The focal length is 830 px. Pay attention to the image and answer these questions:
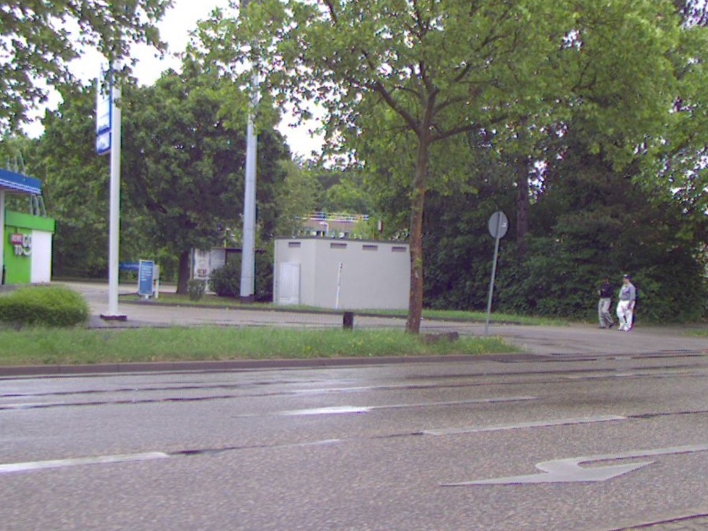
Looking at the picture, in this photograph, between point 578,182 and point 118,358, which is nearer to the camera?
point 118,358

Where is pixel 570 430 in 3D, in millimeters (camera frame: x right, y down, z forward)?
(2252, 1673, 9001)

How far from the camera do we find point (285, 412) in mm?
9597

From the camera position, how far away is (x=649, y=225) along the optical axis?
1279 inches

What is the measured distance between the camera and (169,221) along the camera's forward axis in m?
34.7

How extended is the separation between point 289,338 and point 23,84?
7.06 meters

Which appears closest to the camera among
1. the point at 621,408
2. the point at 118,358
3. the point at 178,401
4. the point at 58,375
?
the point at 178,401

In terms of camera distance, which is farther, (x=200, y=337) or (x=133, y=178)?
(x=133, y=178)

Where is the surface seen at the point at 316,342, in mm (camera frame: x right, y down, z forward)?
(-783, 1484, 16753)

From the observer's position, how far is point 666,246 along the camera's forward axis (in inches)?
1325

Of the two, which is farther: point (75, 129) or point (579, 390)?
point (75, 129)

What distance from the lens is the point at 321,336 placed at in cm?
1711

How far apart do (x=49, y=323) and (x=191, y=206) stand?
17538 millimetres

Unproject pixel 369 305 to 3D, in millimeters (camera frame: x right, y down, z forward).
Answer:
(477, 1361, 29398)

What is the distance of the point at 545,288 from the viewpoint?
3511 centimetres

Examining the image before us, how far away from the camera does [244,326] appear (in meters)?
17.9

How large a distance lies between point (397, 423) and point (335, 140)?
1359 centimetres

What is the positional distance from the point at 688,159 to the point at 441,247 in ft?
38.2

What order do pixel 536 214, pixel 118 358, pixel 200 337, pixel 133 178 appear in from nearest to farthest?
pixel 118 358, pixel 200 337, pixel 133 178, pixel 536 214

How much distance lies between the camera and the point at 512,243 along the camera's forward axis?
36.2 m

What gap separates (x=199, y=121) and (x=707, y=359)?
68.0ft

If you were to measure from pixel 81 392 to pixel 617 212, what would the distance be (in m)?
24.3

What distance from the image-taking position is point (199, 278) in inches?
1287
